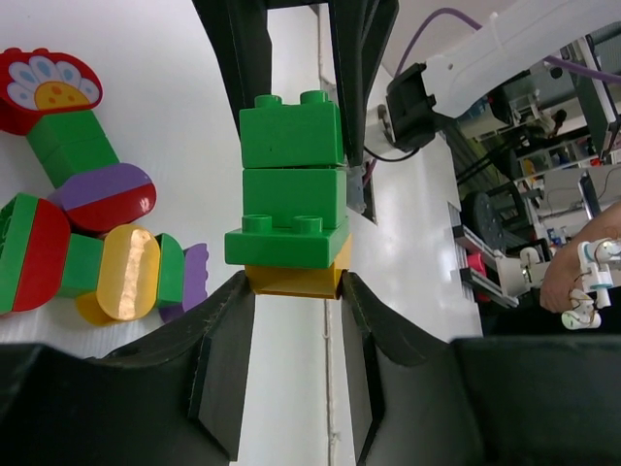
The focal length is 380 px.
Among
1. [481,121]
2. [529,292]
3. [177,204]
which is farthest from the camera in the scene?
[481,121]

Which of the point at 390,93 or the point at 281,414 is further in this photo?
the point at 390,93

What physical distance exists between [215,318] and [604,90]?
92.0 centimetres

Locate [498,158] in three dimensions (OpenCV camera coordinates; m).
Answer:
(1.678, -0.681, 3.445)

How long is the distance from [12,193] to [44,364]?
0.248m

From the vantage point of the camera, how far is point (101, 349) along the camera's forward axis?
9.61 inches

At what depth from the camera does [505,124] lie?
181.74 inches

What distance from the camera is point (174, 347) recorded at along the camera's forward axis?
3.06 inches

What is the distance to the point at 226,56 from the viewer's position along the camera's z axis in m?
0.130

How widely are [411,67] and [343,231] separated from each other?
1.284 feet

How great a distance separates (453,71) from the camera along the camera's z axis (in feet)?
1.358

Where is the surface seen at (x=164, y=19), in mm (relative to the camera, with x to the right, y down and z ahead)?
(-143, -204, 360)

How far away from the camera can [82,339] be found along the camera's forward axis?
9.33 inches

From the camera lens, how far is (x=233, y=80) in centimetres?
13.3

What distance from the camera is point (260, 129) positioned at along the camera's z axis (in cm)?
12.5

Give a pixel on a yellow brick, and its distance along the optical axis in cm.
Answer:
(290, 282), 13.2 cm

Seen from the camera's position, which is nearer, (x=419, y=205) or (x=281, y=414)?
(x=281, y=414)

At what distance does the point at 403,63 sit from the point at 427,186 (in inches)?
10.56
